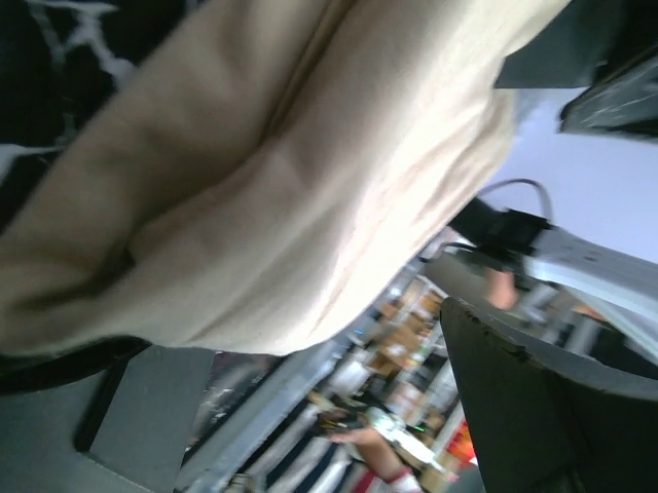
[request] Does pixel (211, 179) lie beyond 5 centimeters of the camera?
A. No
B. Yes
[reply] B.
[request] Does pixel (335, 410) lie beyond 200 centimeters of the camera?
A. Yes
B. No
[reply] B.
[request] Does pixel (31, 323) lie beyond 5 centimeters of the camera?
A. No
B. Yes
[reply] B.
